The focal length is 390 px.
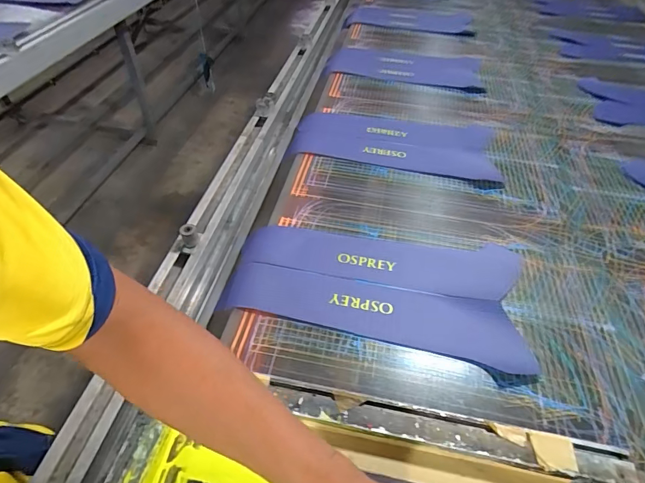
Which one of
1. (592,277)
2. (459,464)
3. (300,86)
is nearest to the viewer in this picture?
(459,464)

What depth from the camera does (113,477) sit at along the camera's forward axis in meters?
0.408

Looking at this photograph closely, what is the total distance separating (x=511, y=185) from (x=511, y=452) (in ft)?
1.709

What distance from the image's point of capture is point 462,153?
84.5cm

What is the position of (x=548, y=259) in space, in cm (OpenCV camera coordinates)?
(37.7, 2.9, 65.5)

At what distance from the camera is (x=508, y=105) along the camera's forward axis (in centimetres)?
100.6

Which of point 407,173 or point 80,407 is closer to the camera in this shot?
point 80,407

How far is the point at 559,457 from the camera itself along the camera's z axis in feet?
1.402

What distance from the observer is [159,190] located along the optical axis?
209.5 centimetres

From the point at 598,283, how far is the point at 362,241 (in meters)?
0.381

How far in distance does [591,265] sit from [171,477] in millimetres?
682

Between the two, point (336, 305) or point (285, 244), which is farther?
point (285, 244)

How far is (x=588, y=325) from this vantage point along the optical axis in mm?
572

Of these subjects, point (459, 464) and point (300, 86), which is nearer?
point (459, 464)

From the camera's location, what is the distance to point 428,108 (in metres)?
0.997

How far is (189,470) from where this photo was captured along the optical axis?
432 mm

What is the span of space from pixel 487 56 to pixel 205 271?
1.104 m

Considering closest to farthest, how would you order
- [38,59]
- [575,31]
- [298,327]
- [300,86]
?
[298,327] → [300,86] → [575,31] → [38,59]

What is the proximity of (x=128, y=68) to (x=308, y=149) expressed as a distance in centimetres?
211.4

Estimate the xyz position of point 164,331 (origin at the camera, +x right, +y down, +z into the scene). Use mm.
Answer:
(-121, 69, 302)

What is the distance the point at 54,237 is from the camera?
9.78 inches

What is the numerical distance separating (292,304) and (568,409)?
0.379 metres

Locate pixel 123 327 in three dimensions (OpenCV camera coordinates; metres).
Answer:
(-0.145, 0.063, 0.287)
